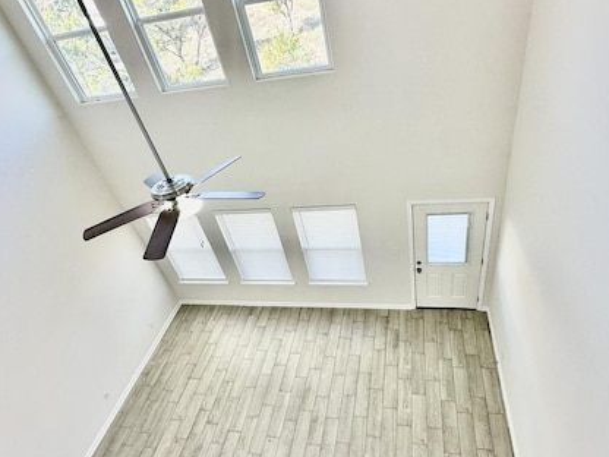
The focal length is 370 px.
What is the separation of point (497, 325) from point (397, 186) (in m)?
1.94

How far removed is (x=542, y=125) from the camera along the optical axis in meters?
2.45

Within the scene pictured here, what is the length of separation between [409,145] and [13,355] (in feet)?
13.6

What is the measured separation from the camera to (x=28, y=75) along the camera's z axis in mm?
3846

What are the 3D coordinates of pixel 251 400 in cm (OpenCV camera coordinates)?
(-59, 197, 429)

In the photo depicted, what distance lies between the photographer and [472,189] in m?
3.69

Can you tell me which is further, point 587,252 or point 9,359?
point 9,359

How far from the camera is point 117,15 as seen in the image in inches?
135

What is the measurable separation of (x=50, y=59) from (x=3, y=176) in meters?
1.27

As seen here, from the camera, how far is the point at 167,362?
500 centimetres

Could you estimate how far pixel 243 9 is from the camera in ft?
10.5

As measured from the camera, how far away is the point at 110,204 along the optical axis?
4.68 meters

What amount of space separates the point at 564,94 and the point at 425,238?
2333mm

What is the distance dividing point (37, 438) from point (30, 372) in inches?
24.8

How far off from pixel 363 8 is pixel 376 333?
3.60 metres

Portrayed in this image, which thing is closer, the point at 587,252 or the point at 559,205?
the point at 587,252

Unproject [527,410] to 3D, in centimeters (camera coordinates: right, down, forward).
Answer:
(181, 146, 286)

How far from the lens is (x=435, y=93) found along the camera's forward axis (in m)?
3.19

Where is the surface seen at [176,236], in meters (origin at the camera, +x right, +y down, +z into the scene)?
(-1.76, 0.11, 5.28)

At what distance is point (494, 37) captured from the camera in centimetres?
282

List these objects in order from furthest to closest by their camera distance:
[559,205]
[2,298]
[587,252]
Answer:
[2,298]
[559,205]
[587,252]

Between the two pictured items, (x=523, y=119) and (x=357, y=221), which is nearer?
(x=523, y=119)

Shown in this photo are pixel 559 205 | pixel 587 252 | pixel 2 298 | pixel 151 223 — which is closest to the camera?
pixel 587 252
